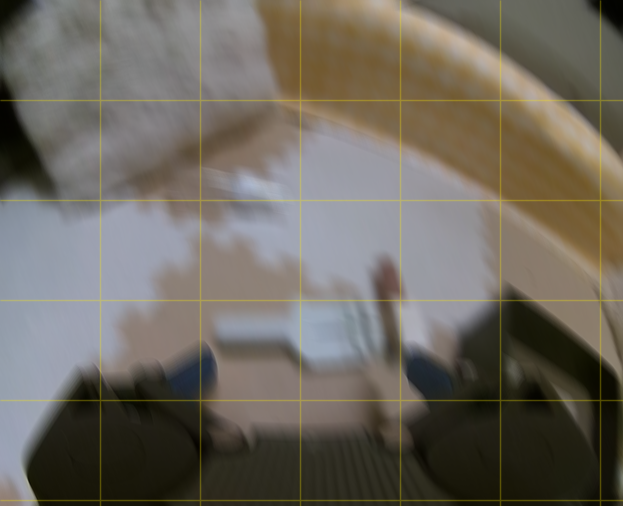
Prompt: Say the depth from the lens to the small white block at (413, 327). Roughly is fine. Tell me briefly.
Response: Roughly 19 cm.

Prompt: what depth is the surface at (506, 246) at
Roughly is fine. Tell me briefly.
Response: 33 cm, roughly.

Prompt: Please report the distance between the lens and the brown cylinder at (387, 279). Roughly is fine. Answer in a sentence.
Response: That's 22 cm.

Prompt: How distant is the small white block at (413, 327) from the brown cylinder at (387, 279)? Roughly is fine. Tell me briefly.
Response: About 5 cm apart.

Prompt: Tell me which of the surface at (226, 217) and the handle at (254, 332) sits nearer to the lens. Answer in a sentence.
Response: It's the handle at (254, 332).

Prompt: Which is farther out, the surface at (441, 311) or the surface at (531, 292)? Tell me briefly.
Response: The surface at (531, 292), by depth.

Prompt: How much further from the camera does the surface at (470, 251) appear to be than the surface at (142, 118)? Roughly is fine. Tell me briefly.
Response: 10 cm, approximately.

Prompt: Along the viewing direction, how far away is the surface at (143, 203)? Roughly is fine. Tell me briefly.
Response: Roughly 24 cm from the viewpoint.

